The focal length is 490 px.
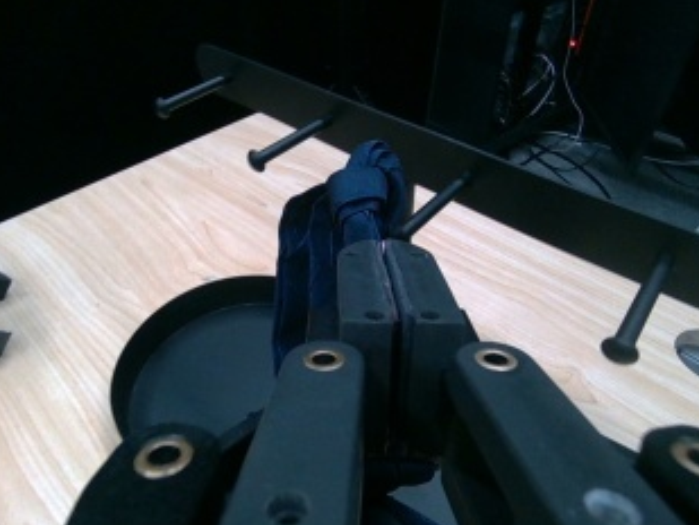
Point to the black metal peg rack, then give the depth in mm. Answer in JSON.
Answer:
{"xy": [496, 191], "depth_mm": 169}

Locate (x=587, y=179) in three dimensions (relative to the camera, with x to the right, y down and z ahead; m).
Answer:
(0.795, -0.277, 1.656)

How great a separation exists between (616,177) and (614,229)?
5.721 feet

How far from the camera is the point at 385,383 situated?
0.08 meters

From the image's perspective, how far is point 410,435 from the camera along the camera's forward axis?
86 mm

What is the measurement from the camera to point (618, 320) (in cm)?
36.2

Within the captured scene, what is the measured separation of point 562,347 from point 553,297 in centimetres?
4.9

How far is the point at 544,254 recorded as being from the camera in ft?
1.37

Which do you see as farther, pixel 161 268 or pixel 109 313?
pixel 161 268

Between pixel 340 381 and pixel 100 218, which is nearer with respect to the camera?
pixel 340 381

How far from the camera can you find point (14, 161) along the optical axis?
0.76 metres

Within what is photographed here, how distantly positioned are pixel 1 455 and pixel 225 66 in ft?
0.88

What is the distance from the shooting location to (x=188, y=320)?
0.36 m

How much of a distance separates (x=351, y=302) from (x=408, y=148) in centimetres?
11.2

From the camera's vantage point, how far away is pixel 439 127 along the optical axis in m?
1.47

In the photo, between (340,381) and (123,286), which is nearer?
(340,381)

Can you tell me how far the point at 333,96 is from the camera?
0.642 ft

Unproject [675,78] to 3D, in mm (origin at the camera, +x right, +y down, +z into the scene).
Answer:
(823, -466, 1249)
